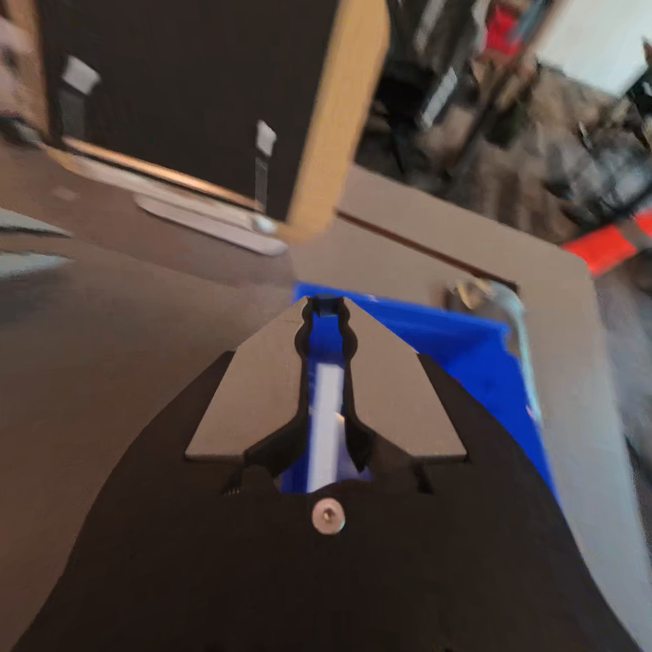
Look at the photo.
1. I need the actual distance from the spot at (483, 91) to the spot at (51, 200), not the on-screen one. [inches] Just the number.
150.0
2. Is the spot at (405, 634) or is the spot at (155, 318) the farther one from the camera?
spot at (155, 318)
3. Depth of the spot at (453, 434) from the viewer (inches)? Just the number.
2.7
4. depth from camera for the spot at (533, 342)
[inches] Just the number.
16.0
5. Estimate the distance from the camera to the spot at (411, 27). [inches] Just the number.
51.3
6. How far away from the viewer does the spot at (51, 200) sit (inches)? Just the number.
15.2
